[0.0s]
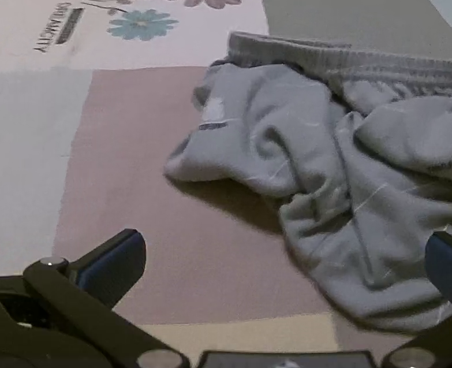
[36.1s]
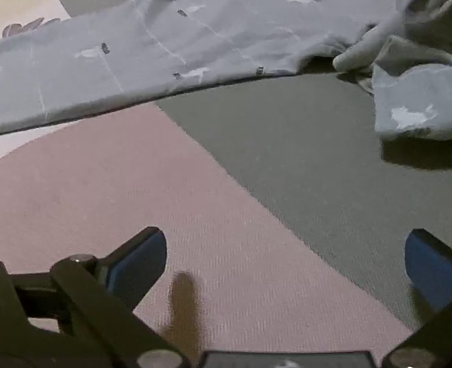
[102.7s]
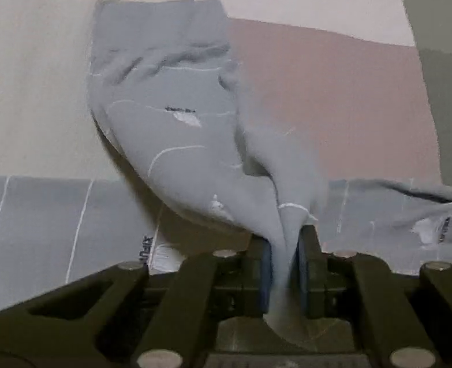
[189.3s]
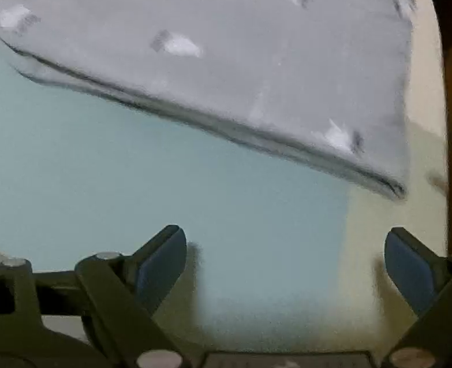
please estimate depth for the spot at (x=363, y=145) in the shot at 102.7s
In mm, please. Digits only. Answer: 277
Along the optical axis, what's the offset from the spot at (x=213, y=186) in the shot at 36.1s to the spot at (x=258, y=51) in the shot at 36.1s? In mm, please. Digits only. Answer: 79
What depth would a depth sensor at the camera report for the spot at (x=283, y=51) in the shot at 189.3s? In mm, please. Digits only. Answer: 242
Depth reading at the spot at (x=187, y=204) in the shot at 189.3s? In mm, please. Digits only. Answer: 193
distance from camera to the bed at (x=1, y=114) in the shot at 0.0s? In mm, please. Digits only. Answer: 331
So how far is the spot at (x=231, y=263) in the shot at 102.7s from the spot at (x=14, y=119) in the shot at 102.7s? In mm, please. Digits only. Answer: 177
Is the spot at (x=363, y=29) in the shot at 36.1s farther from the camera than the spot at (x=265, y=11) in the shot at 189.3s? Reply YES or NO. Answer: YES.
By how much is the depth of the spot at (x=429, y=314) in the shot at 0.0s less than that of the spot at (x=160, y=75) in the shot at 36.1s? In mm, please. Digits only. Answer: 62
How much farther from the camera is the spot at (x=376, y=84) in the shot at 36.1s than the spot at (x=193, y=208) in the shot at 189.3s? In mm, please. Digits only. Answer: 37
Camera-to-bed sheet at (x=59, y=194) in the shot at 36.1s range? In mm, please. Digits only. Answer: 220
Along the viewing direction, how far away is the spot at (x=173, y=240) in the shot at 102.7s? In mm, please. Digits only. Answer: 229
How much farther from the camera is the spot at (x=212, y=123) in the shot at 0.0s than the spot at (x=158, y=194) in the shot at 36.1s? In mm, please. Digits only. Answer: 53
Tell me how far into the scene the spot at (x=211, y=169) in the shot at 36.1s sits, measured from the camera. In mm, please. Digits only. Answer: 225
